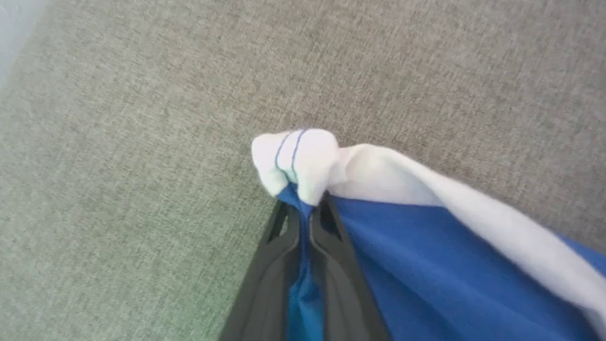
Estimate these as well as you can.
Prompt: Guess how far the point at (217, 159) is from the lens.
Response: 11.9 centimetres

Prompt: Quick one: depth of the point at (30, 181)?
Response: 13.2 centimetres

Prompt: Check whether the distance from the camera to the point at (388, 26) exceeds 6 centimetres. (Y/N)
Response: Y

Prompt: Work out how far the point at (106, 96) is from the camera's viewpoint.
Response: 13.0 centimetres

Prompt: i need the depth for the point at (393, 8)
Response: 11.3 centimetres

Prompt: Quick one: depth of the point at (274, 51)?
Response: 11.9 centimetres

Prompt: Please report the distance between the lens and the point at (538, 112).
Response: 10.4 centimetres

